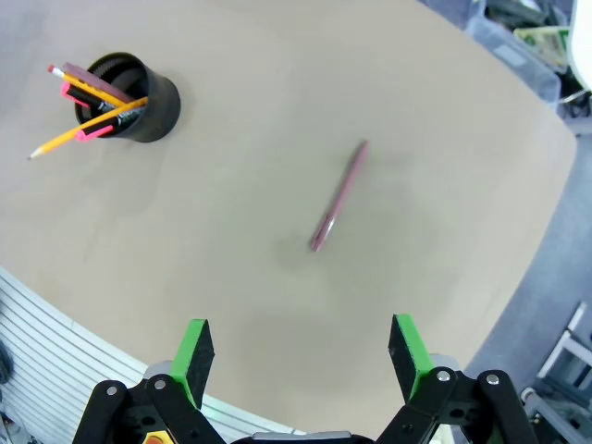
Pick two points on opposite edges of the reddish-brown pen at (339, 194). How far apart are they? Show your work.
True size ≈ 14.2 cm
Edge pixels: (312, 250), (367, 140)
Apparent size = √((367 - 312)² + (250 - 140)²) = 123 px
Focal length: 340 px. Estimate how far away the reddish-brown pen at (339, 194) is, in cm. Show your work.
Distance = focal length × true size / apparent size = 340 × 14.2 / 123 = 39.3 cm
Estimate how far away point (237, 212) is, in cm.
38.1
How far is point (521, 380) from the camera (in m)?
1.56
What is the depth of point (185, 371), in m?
0.10
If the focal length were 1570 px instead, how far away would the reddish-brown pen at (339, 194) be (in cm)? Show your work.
Distance = focal length × true size / apparent size = 1570 × 14.2 / 123 = 181.3 cm
